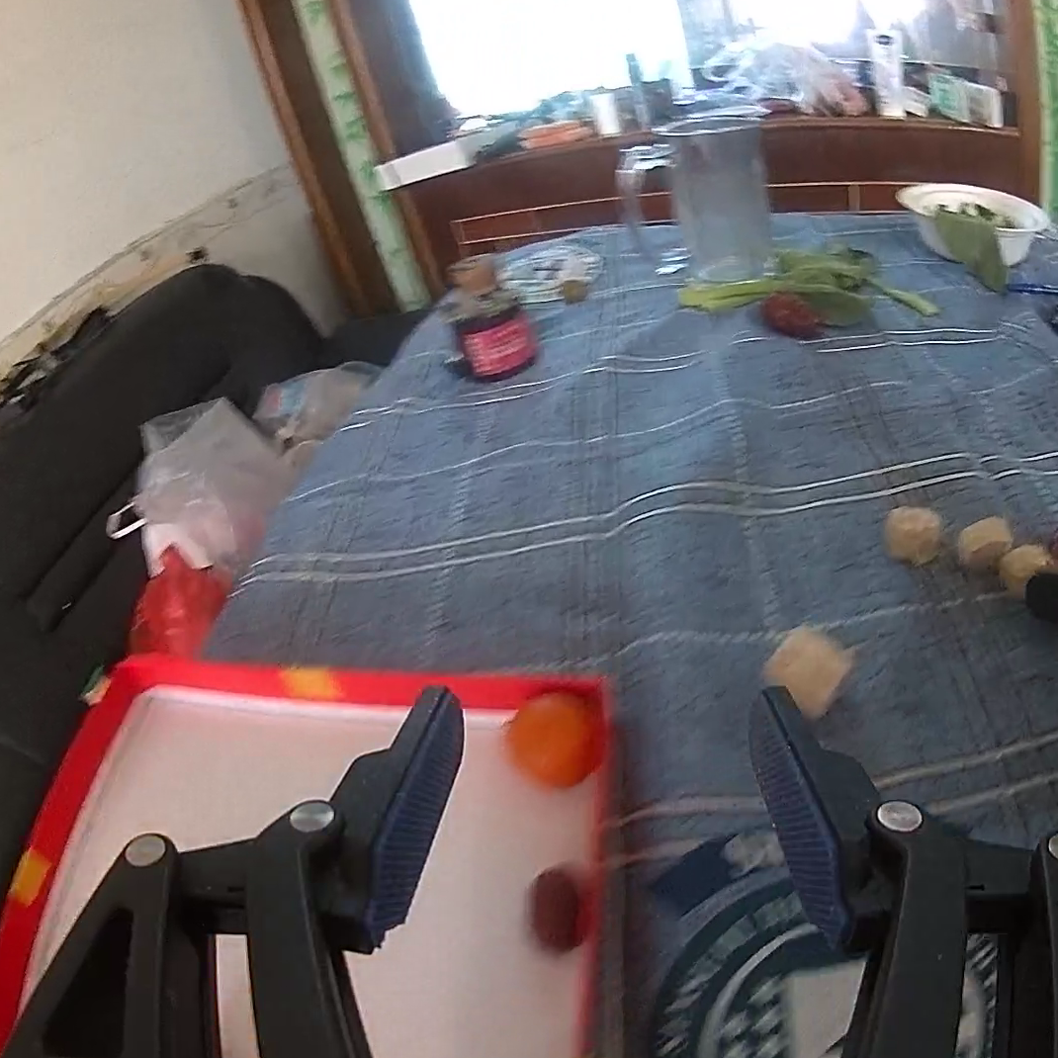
<question>A hand reaching in from which edge of the photo is less likely to knock the white bowl @ (922, 198), right or left? Return JSON.</question>
<answer>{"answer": "left"}</answer>
<question>From which side should air be blown at the white bowl @ (922, 198) to move it away from the photo's middle, right or left? Return JSON.</question>
<answer>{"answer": "left"}</answer>
<question>If the red-rimmed white tray @ (192, 751) were knocked straight sideways toward the closer of the photo's left and right edges, which edge would it head for, left or right? Return JSON.</question>
<answer>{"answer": "left"}</answer>
